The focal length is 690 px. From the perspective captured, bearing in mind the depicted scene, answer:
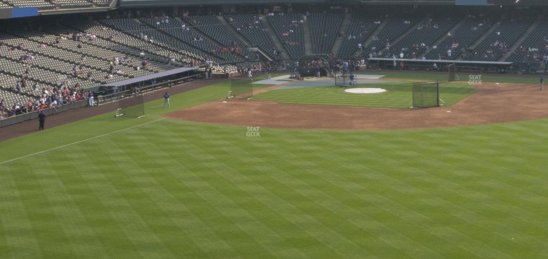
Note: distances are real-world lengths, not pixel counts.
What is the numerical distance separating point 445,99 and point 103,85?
96.8 ft

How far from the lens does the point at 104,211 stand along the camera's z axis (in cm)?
2954

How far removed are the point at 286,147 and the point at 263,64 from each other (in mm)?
40473

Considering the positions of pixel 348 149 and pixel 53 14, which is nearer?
pixel 348 149

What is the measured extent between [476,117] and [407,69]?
31080mm

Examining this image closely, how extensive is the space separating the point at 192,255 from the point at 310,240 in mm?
4116

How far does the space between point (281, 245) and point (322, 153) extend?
13.7m

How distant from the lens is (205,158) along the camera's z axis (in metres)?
37.9

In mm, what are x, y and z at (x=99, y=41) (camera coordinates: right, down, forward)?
(-17610, -9030, 72315)

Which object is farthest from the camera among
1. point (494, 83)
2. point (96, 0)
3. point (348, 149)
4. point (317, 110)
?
point (96, 0)

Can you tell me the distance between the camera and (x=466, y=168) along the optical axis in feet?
108

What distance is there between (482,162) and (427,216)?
28.9 feet

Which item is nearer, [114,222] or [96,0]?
[114,222]

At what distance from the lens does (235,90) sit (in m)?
62.9

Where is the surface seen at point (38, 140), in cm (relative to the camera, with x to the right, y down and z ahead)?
(-1449, 63, 4490)

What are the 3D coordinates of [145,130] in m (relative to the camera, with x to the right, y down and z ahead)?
(-8.32, 0.03, 46.41)

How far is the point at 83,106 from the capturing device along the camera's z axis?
58074mm

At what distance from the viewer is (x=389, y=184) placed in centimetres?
3107

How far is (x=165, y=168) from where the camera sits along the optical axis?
35.9 m

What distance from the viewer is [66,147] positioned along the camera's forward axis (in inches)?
1661

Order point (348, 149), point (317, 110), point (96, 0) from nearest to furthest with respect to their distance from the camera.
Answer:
point (348, 149), point (317, 110), point (96, 0)

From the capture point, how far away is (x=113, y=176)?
35013mm
